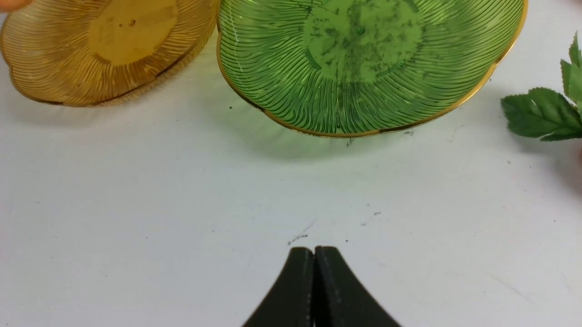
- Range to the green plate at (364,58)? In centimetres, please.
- 36.1cm
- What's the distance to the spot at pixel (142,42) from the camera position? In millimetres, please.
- 430mm
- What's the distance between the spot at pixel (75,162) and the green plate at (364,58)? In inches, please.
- 11.3in
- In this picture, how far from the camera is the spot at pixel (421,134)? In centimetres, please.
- 32.7cm
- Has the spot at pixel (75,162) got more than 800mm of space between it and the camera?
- No
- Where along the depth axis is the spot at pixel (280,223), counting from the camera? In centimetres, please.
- 32.6cm
